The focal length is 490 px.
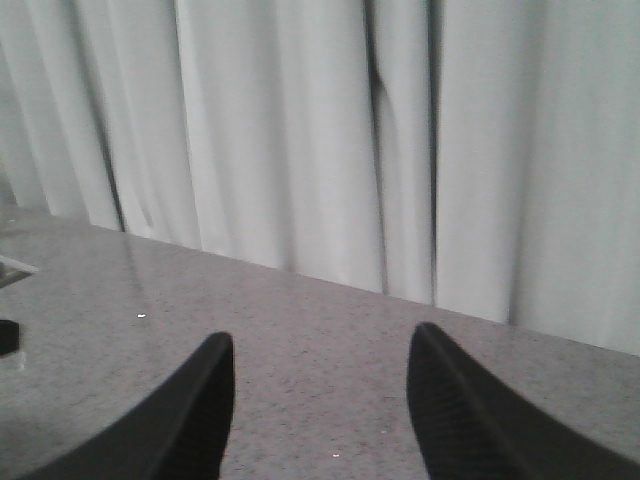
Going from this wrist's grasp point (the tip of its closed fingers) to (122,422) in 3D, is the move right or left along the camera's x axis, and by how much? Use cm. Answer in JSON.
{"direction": "left", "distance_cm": 3.2}

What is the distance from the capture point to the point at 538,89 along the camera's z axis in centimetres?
53.3

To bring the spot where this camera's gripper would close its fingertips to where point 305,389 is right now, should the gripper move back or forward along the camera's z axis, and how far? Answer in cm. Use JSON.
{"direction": "forward", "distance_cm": 41.1}

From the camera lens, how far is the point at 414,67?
22.23 inches

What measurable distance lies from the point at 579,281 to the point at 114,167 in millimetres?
826

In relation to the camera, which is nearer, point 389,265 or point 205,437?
point 205,437

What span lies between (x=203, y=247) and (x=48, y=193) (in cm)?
47.0

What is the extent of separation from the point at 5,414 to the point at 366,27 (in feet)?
1.965

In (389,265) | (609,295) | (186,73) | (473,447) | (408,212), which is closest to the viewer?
(473,447)

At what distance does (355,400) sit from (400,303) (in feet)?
0.644

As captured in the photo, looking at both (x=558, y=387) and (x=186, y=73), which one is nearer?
(x=558, y=387)

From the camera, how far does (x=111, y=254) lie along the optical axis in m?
0.897

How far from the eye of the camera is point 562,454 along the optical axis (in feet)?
0.211

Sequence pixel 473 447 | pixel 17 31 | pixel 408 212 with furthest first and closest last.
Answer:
pixel 17 31 > pixel 408 212 > pixel 473 447

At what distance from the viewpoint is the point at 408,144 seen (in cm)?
59.9

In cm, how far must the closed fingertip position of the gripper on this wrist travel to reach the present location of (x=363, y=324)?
52.6

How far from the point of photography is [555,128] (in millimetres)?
539

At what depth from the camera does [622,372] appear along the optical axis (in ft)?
1.705

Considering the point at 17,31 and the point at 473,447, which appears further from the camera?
the point at 17,31

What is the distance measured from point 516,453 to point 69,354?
0.665 m

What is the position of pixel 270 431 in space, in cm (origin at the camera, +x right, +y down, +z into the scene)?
(-5.2, 19.5, 47.6)

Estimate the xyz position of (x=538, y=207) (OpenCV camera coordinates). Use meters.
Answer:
(0.250, -0.026, 0.574)

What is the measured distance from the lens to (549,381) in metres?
0.515

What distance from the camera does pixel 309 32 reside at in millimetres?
629

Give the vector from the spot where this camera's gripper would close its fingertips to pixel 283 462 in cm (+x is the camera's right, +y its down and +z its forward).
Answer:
(-3.7, 17.7, 32.4)

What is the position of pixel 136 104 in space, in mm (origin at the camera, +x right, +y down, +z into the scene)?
(-308, -205, 810)

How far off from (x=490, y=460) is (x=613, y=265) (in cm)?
54.8
